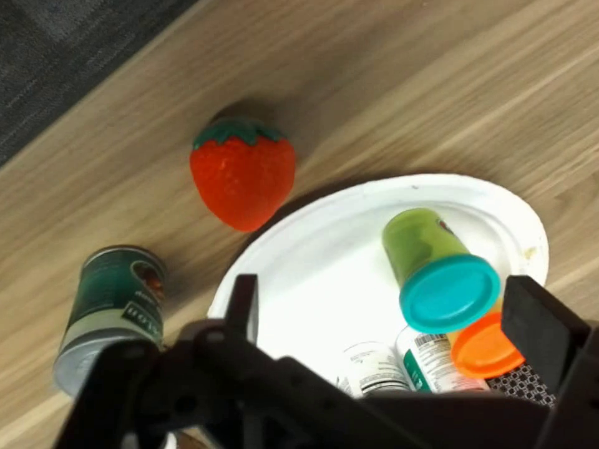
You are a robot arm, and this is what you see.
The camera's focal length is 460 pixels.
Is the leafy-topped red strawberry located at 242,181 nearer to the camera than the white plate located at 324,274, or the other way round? The leafy-topped red strawberry is closest.
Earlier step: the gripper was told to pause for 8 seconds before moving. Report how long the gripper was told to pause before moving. The gripper was told to pause for 8 seconds.
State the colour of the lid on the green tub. The lid on the green tub is turquoise blue.
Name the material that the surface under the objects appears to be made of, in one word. Wood
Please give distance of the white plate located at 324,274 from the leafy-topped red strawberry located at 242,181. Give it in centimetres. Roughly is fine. Estimated: 11 centimetres.
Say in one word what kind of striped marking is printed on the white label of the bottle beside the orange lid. Barcode
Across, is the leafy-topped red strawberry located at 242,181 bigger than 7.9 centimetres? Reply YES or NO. NO
